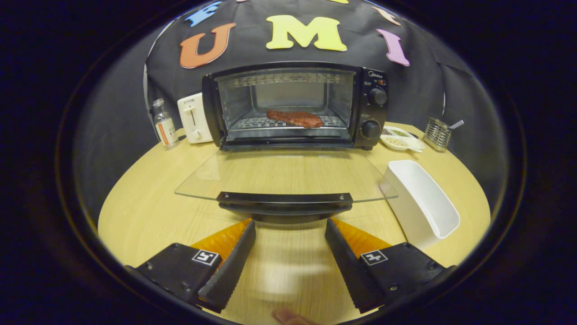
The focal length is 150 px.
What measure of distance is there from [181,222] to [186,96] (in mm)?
723

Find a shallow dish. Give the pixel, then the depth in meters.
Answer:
(399, 141), 0.309 meters

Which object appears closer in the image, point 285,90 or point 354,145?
point 354,145

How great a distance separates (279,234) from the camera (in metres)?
0.145

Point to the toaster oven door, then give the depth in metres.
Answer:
(284,174), 0.235 metres

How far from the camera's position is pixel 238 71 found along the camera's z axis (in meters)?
0.191

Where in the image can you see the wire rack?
[252, 123]

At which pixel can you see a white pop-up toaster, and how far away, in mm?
(194, 118), 303 mm

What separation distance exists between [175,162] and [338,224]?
38.7cm

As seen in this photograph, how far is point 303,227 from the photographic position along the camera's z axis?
0.500 ft

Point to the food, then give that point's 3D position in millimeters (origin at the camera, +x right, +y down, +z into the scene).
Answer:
[294, 118], at (4, -106, 281)

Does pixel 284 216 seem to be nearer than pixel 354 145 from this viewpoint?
Yes

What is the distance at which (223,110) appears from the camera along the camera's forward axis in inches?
9.94

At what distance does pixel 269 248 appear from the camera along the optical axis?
0.423 ft

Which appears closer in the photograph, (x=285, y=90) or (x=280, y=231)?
(x=280, y=231)

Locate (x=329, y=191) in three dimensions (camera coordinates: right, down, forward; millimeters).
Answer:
(53, 44, 201)

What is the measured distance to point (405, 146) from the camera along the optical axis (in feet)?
0.959

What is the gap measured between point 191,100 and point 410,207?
49.4 centimetres

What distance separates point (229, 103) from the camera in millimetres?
273

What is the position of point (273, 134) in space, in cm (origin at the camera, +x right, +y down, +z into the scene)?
(-3.9, -6.9, 28.6)

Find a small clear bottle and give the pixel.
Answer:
[165,124]

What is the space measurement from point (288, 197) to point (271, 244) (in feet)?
0.221

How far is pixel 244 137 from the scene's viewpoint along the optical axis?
28.3 centimetres
